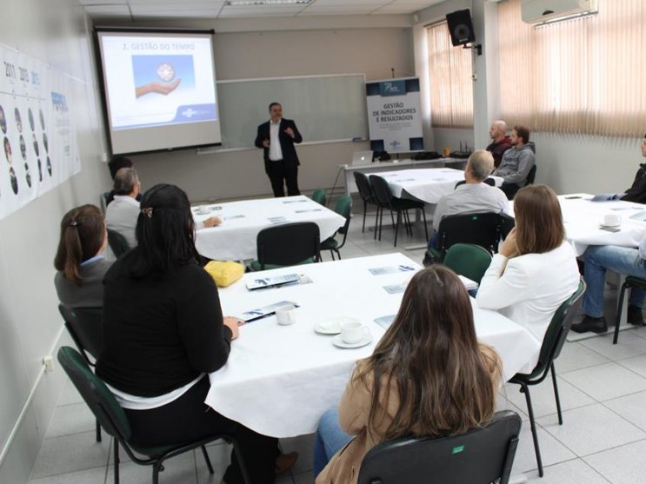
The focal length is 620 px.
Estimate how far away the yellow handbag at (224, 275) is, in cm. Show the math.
Opposite edges: (203, 267), (245, 267)
Real size ≈ 20.6 cm
Size in the image = 245 - 203 = 42 px
Depth = focal length · real size / size in the image = 620 · 20.6 / 42 = 304.1 cm
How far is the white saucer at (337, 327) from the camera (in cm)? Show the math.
Opposite edges: (313, 329), (360, 322)
Real size ≈ 18.2 cm
Size in the image = √((360 - 313)² + (329 - 322)²) = 48 px
Depth = focal length · real size / size in the image = 620 · 18.2 / 48 = 235.1 cm
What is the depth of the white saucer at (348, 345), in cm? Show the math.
Opposite edges: (332, 342), (369, 344)
Real size ≈ 13.4 cm
Size in the image = √((369 - 332)² + (344 - 342)²) = 37 px
Depth = focal length · real size / size in the image = 620 · 13.4 / 37 = 224.5 cm
